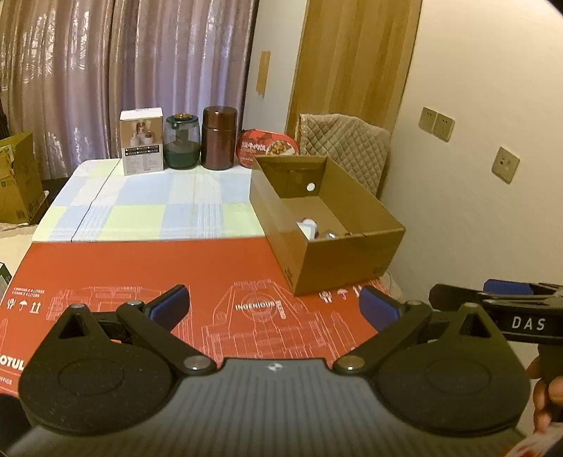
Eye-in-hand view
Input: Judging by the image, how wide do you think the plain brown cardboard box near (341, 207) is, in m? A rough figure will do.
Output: Around 0.25 metres across.
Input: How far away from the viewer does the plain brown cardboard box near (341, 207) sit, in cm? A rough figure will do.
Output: 66 centimetres, roughly.
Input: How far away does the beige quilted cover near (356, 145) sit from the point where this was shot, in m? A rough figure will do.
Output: 0.96 metres from the camera.
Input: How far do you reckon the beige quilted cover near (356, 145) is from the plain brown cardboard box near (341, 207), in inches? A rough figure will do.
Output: Around 17 inches.
